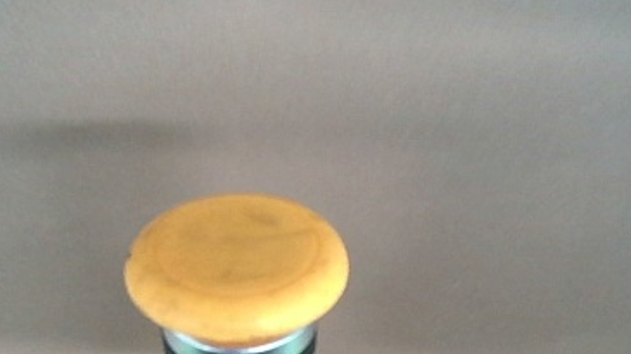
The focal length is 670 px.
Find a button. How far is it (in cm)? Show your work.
Location: (230, 271)
Edge pixels: (125, 271), (346, 271)
Span in pixels = 346 − 125 = 221 px
Physical span ≈ 3.7 cm
Depth = focal length × physical span ÷ span in pixels = 670 × 3.7 ÷ 221 = 11.2 cm
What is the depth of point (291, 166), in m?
0.205
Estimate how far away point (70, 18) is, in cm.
18.2
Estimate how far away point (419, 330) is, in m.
0.237
